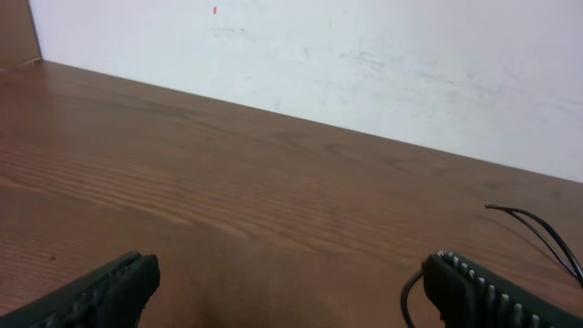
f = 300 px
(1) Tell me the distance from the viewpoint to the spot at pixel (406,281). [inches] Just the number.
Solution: 12.3
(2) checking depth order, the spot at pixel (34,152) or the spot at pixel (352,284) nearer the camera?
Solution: spot at pixel (352,284)
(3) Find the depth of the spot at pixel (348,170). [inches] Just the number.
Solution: 18.8
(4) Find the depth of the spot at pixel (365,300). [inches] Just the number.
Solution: 11.2
